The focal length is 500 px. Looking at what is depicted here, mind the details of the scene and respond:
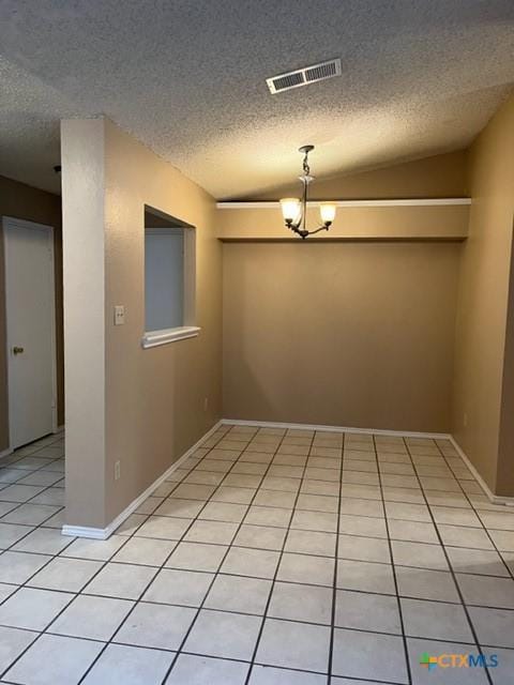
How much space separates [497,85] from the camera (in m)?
3.23

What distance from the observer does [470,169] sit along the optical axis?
454 centimetres

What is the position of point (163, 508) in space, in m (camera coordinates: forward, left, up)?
(3.27, 0.61, -1.08)

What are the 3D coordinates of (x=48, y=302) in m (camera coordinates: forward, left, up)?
(4.76, 1.97, 0.38)

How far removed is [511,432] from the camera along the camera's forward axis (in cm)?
339

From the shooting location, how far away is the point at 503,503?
344 cm

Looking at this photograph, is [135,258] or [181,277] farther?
[181,277]

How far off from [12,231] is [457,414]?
4.30 meters

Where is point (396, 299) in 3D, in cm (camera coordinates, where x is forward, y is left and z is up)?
(503, -140, 43)

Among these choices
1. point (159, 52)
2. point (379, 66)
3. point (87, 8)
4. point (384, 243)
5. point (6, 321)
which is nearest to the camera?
point (87, 8)

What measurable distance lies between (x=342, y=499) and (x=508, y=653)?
1.57 m

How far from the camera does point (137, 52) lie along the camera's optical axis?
2.18 meters

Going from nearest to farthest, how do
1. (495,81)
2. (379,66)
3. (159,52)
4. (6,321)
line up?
1. (159,52)
2. (379,66)
3. (495,81)
4. (6,321)

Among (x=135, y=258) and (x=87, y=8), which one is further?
(x=135, y=258)

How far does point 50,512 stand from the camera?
10.5 feet

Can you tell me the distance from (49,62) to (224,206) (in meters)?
2.92

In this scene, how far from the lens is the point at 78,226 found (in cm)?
276

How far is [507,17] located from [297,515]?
2.91m

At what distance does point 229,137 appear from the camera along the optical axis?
11.0 feet

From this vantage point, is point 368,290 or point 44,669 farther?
point 368,290

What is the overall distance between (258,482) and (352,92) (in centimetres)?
271

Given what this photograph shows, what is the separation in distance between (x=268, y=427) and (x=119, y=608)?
3.24 metres

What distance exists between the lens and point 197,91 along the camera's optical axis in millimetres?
2621
